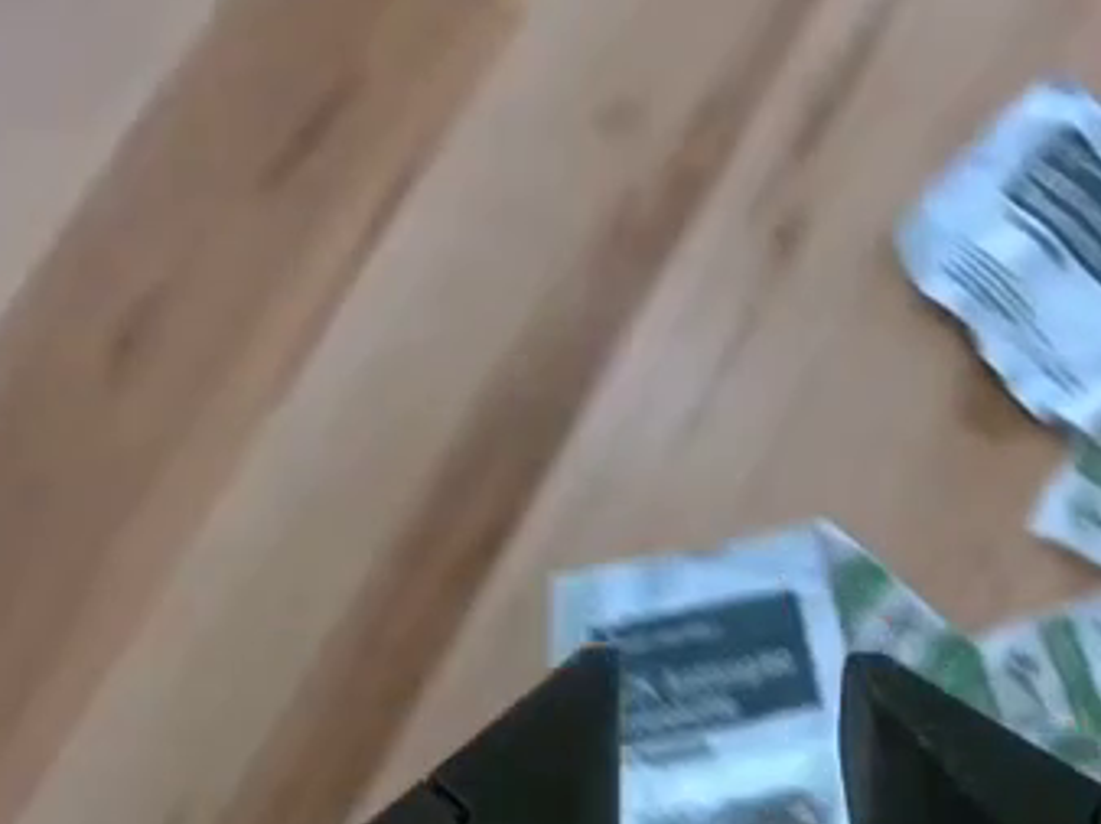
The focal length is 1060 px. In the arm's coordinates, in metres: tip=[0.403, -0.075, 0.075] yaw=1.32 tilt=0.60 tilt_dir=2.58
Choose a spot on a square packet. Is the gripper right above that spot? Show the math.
Square packet: at (698, 662)
Where the gripper would land: (624, 733)
Error right in the image: about 0.013 m
Error up in the image: about 0.011 m
Image right, in the arm's axes = (cos(yaw), sin(yaw)) = (cos(1.32), sin(1.32)) = (0.248, 0.969)
Image up, in the arm's axes = (-sin(yaw), cos(yaw)) = (-0.969, 0.248)
Move = error right * image right + error up * image up = 0.013 * (0.248, 0.969) + 0.011 * (-0.969, 0.248) = (-0.007, 0.015) m
Target = tip + move = (0.403, -0.075) + (-0.007, 0.015) = (0.396, -0.060) m
Distance to move = sqrt((-0.007)^2 + 0.015^2) = 0.017 m
Lined up (within 0.02 m)? 0.017 < 0.02, so yes
